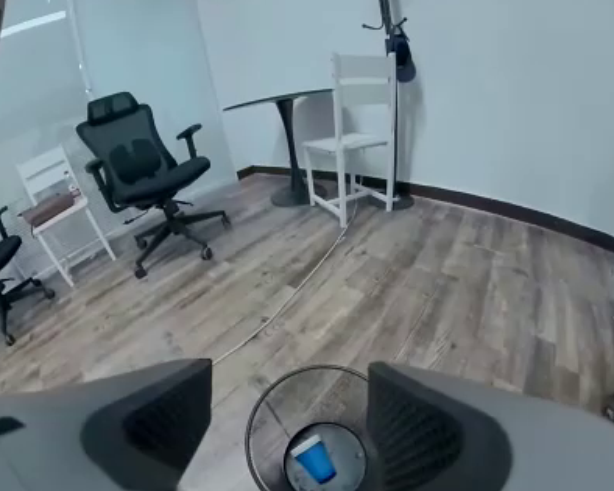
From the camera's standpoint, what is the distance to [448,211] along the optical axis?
1363 millimetres

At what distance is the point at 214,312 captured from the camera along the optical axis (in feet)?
2.778

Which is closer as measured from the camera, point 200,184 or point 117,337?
point 117,337

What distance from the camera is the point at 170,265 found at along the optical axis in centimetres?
114.5

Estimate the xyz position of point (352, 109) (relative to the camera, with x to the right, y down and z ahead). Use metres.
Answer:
(0.345, -0.960, 1.528)

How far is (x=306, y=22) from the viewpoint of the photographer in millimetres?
1286

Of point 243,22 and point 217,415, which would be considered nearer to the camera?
point 217,415

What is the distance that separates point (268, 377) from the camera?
618 mm

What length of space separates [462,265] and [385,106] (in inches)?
43.25

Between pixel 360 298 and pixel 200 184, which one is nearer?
pixel 360 298

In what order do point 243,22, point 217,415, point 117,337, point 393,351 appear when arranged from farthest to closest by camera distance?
point 243,22 > point 117,337 > point 393,351 > point 217,415

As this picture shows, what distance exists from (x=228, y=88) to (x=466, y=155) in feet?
7.065

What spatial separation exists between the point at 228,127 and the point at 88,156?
1.471 meters

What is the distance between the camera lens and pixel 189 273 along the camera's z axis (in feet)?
3.516

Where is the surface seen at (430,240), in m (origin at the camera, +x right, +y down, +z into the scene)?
(0.621, -0.021, 1.122)

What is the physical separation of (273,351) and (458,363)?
558 millimetres

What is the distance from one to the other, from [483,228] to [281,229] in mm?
1159

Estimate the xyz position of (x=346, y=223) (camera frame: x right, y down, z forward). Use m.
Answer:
(0.224, -0.123, 1.316)

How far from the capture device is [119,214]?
1.597 metres

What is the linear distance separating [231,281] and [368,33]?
165.2cm

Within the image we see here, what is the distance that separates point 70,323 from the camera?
0.787 m

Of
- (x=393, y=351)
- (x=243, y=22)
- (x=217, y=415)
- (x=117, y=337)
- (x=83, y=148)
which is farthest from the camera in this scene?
(x=243, y=22)

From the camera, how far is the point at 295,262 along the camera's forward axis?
42.63 inches
